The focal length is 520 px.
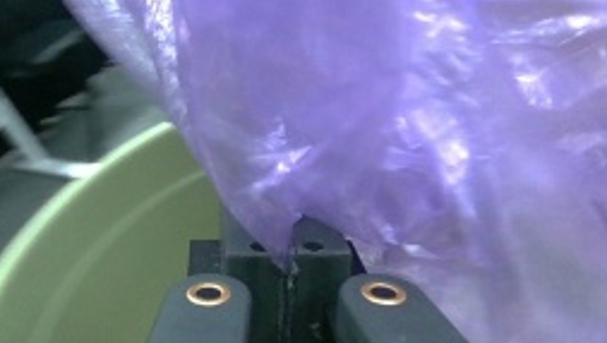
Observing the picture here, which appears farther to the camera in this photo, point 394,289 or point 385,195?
point 385,195

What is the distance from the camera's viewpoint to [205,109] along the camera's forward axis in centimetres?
11.0

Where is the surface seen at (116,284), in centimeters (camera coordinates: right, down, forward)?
(-9.1, 5.5, 23.9)

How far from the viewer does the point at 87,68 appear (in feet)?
7.34

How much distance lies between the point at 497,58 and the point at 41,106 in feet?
7.75

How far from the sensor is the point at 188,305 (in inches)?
2.85

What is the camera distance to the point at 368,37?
0.415 feet

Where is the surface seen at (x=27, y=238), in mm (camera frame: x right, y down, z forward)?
(-120, 29, 211)

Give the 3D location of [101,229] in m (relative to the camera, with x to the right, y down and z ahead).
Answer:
(-0.096, 0.027, 0.236)

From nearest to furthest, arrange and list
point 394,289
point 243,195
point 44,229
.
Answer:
point 394,289 < point 243,195 < point 44,229

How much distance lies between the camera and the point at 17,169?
1997 mm

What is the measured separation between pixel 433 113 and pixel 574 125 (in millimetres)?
30

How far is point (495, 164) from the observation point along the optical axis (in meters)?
0.12

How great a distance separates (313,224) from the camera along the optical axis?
10.0 cm

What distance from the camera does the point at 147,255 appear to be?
0.819 ft

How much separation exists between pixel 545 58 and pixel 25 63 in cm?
189.4

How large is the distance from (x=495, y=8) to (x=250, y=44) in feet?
0.21

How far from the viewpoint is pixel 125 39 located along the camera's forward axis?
0.12 metres

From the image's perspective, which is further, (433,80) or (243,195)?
(433,80)

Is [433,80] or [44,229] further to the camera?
[44,229]

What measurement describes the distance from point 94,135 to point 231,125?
2.08m

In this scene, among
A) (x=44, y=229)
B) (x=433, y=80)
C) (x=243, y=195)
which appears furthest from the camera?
(x=44, y=229)

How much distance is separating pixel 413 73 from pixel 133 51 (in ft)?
0.21
